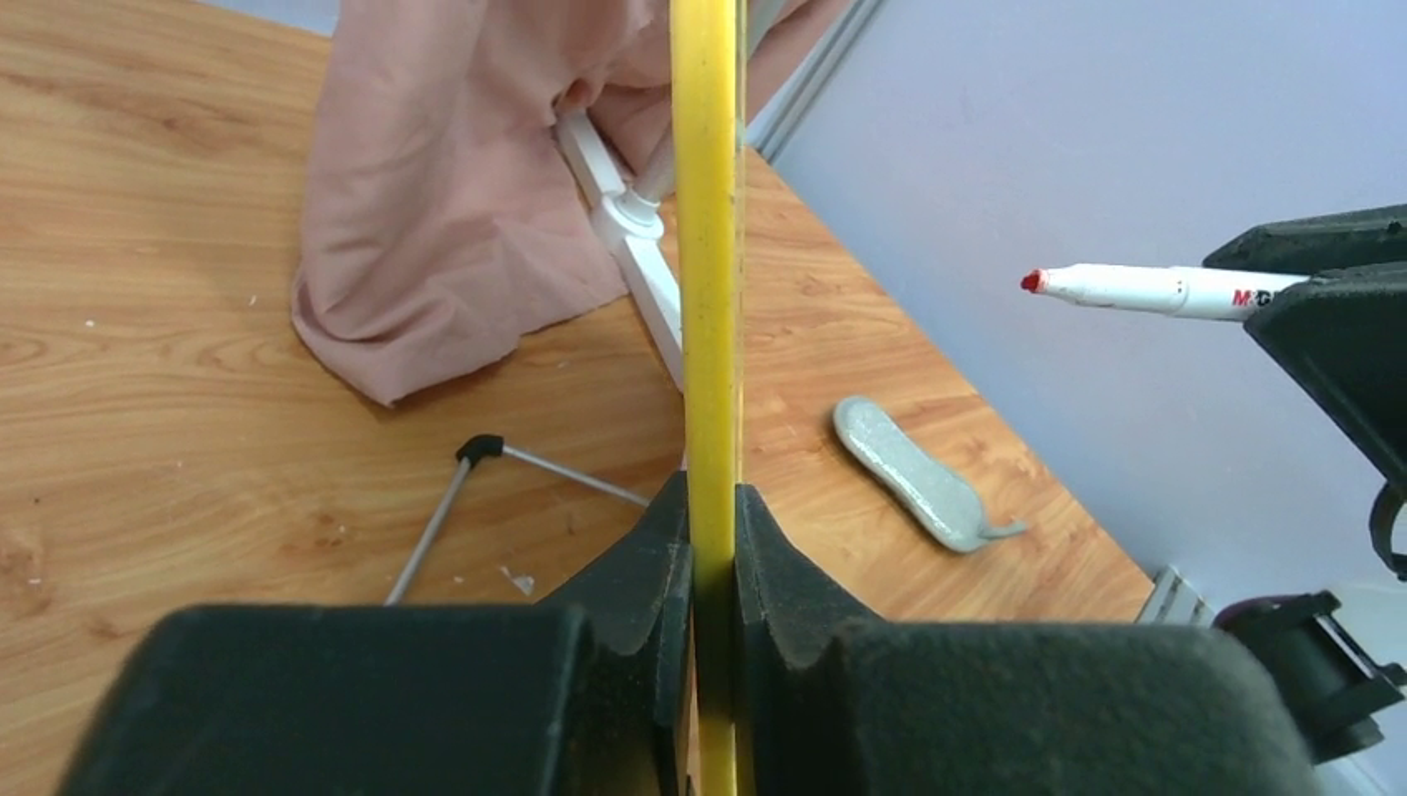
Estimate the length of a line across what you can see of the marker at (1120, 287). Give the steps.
True span ≈ 4.8 cm
Endpoints: (1023, 280), (1271, 298)
Span in the image = √((1271 - 1023)² + (298 - 280)²) = 249 px
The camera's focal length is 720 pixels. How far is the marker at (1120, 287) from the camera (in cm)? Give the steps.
Depth = focal length · true span / span in the image = 720 · 4.8 / 249 = 13.9 cm
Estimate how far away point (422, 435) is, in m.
0.347
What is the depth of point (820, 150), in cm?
97.8
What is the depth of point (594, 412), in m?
0.428
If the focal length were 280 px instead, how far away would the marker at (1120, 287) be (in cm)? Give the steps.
Depth = focal length · true span / span in the image = 280 · 4.8 / 249 = 5.4 cm
